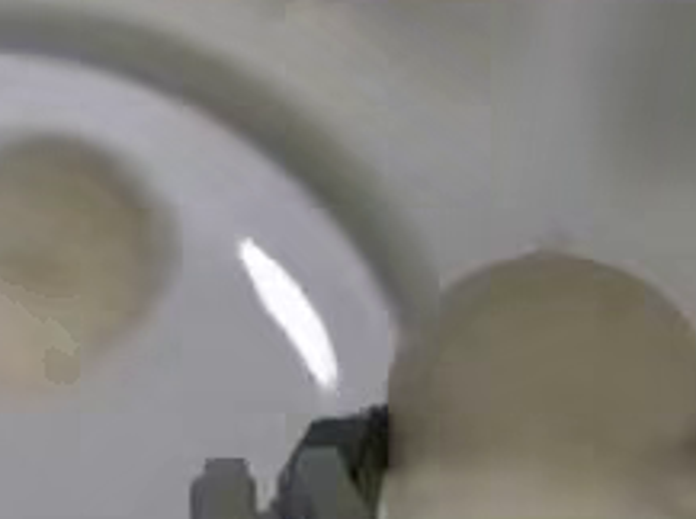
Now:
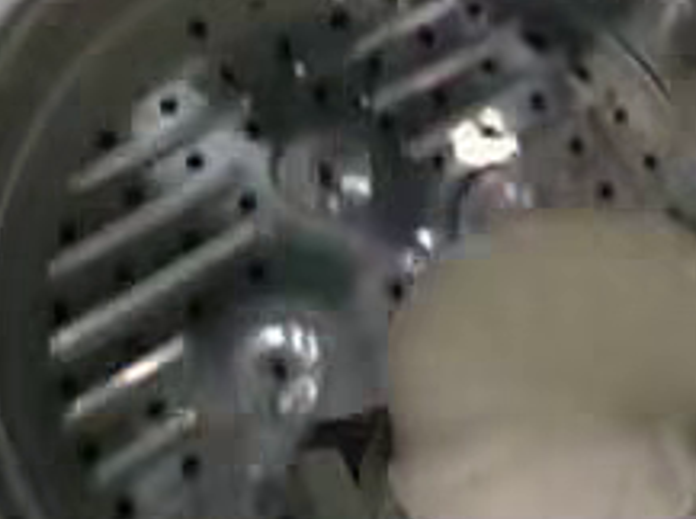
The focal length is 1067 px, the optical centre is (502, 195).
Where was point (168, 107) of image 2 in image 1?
out of view
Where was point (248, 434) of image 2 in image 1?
out of view
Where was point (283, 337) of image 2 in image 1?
out of view
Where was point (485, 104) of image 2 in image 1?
out of view
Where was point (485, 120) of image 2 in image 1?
out of view
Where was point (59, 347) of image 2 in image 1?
out of view
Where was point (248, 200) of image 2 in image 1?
out of view
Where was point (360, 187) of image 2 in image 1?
out of view
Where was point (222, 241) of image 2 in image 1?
out of view
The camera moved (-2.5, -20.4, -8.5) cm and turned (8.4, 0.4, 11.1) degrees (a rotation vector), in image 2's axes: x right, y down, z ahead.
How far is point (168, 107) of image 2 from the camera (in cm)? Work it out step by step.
Same point in image 1: out of view, so can't triangulate
Depth ≈ 38.4 cm
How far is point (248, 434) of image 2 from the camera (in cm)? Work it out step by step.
Same point in image 1: out of view, so can't triangulate
Depth ≈ 36.2 cm
